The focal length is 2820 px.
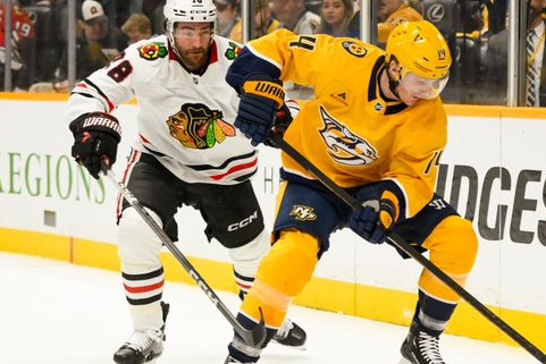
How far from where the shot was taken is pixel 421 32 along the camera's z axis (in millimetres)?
8050

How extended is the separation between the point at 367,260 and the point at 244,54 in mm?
3807

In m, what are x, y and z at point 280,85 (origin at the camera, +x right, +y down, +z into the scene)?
(0.02, -0.29, 8.39)

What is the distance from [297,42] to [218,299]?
2.73 feet

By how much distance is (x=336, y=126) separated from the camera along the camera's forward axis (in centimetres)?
848

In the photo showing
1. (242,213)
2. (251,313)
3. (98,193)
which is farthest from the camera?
(98,193)

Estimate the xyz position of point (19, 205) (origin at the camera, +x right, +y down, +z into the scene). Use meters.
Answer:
(-1.48, 0.14, 16.57)

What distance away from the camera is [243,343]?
8.12 meters

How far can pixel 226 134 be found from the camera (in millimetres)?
9554

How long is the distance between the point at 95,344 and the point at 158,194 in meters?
1.54

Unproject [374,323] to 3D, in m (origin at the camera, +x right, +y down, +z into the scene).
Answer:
(0.43, 0.60, 11.89)

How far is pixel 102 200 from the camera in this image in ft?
50.4

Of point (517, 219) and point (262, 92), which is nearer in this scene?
point (262, 92)

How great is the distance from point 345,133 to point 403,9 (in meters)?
3.86

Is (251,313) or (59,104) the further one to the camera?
(59,104)

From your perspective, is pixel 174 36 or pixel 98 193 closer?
pixel 174 36

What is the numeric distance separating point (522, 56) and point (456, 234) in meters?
2.87

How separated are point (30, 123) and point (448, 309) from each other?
25.7 feet

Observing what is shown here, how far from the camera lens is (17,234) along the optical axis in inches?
652

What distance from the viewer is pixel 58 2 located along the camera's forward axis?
16.2 m

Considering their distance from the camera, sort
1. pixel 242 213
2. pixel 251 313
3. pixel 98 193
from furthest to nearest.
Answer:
pixel 98 193
pixel 242 213
pixel 251 313

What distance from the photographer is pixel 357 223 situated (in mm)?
8059

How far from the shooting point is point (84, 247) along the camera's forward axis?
614 inches
